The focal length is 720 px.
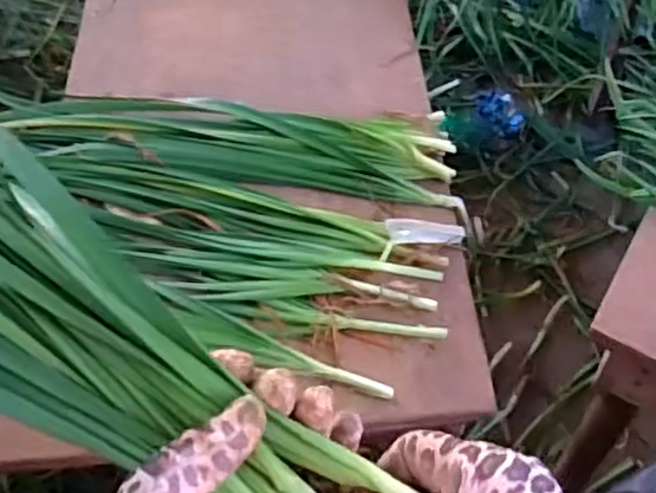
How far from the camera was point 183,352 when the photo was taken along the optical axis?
1.019 feet

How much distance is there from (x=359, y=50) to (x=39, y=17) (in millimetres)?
560

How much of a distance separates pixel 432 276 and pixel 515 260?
451 millimetres

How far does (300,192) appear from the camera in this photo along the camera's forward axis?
2.015ft

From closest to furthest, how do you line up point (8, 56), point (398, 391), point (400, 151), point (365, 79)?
point (398, 391), point (400, 151), point (365, 79), point (8, 56)

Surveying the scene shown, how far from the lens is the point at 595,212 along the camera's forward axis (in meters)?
1.00

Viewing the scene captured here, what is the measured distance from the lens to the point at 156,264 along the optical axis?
0.58 meters

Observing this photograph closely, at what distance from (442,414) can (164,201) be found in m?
0.28

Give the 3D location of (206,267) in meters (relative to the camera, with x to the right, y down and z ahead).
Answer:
(-0.092, 0.014, 0.572)

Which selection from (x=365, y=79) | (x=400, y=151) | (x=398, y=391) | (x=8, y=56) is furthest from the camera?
(x=8, y=56)

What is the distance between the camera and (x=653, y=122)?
558mm

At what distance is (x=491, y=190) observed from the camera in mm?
1048

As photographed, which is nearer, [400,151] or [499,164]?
[400,151]

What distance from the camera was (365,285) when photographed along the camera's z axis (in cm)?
55.3

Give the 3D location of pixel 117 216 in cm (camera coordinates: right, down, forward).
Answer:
(-17.0, -2.7, 60.8)

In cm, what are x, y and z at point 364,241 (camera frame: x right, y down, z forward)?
(3.1, -0.6, 58.5)

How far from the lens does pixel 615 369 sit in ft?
1.78

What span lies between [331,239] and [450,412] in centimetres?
16.4

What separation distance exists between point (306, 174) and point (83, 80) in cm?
25.4

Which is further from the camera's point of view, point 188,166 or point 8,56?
point 8,56

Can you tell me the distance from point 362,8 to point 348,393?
0.42 meters

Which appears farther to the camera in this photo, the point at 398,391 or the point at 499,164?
the point at 499,164

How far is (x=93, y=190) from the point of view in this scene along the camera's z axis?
61.4 centimetres
